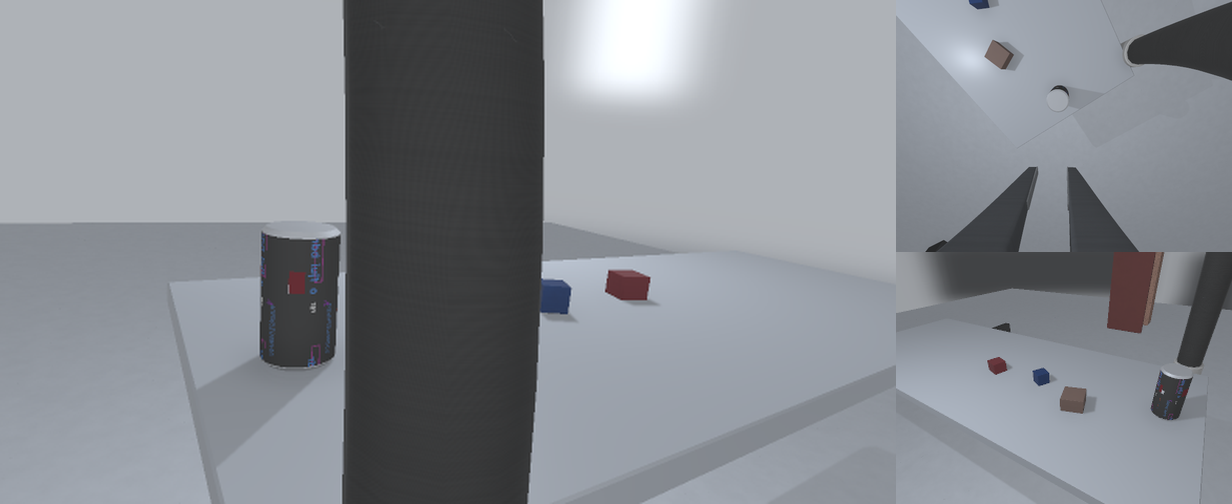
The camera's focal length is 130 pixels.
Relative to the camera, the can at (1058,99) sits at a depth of 378 mm.
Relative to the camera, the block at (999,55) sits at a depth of 415 mm.
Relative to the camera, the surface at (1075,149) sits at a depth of 1335 mm.
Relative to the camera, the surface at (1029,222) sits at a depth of 1759 mm.
